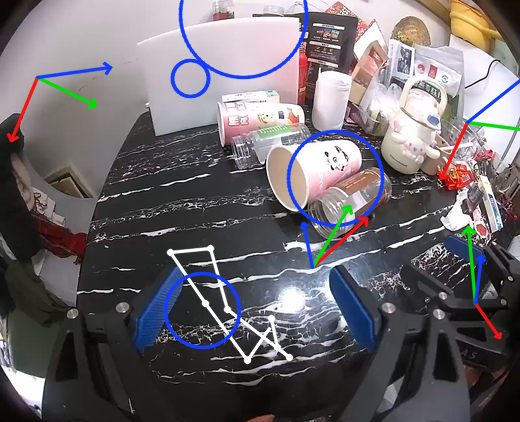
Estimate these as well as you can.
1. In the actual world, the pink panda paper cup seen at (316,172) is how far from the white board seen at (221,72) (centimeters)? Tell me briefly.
About 31.8cm, straight-line.
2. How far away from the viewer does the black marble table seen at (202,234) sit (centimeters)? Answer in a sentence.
The depth is 26.7cm.
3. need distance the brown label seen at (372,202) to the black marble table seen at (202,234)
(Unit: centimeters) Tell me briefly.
Around 23.2cm, point to point.
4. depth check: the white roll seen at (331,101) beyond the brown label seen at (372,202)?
Yes.
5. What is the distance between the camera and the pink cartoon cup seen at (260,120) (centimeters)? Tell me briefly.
33.8cm or so.
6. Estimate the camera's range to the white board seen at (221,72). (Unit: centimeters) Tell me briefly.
Maybe 35.6cm.
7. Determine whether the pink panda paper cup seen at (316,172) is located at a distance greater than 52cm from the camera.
No.
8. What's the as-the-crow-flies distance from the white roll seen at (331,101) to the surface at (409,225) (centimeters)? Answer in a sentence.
They're about 28.0cm apart.
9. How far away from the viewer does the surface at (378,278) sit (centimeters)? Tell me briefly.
Estimated at 21.4cm.
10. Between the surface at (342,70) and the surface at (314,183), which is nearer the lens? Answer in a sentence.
I'd say the surface at (314,183).
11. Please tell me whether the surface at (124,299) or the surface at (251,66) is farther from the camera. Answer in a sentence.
It's the surface at (251,66).
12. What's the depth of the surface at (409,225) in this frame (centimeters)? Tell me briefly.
Estimated at 25.8cm.
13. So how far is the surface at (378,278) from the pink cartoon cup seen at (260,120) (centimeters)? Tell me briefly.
Straight line: 31.9cm.
